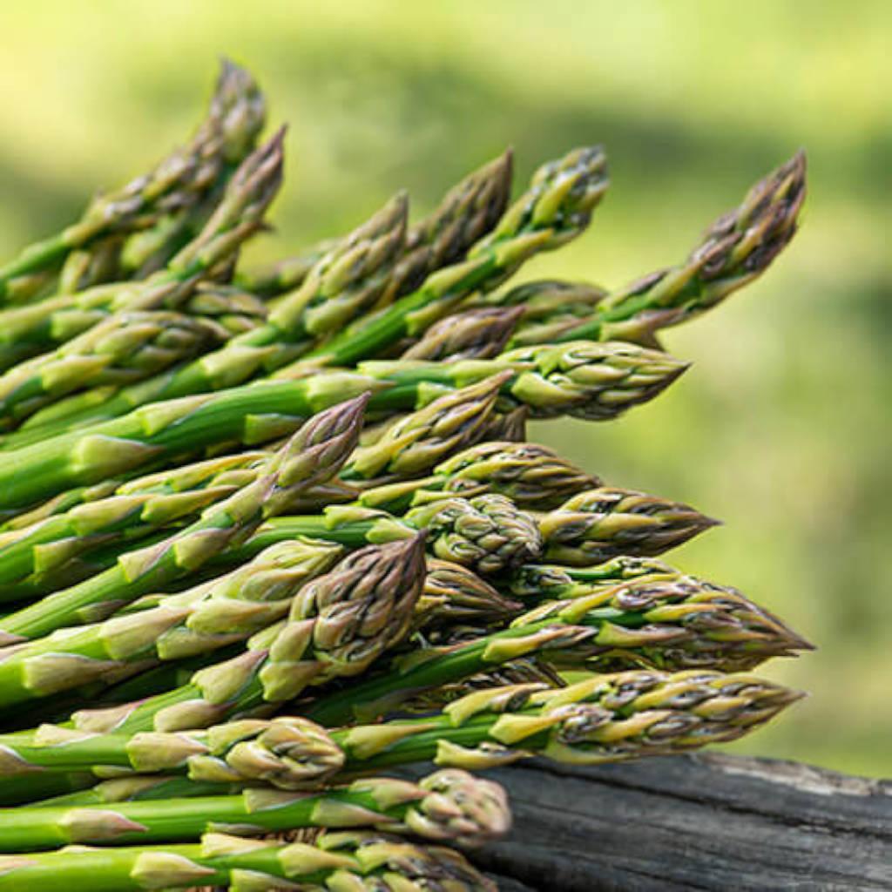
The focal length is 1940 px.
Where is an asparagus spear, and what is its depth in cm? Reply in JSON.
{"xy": [591, 640], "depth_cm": 39.2}
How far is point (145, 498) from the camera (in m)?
0.406
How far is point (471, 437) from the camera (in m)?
0.431
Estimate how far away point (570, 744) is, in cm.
36.6
